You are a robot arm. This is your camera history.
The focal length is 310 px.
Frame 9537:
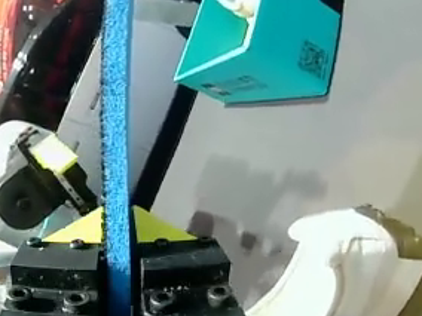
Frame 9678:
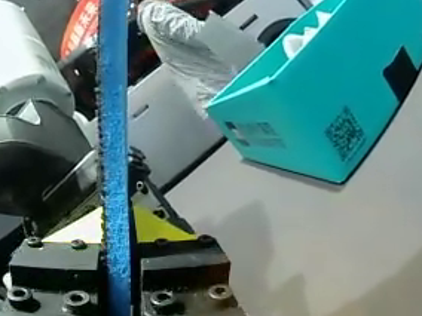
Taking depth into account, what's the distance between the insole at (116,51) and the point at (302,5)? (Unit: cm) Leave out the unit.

318.0

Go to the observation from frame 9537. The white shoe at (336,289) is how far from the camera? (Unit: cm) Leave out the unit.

19.1

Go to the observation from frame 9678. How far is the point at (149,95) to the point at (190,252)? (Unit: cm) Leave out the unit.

255.4

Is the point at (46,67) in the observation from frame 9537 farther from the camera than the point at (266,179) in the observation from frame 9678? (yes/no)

yes

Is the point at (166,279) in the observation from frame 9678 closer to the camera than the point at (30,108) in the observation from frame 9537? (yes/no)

yes

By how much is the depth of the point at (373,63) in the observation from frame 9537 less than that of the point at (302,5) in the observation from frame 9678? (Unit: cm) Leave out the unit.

241.7

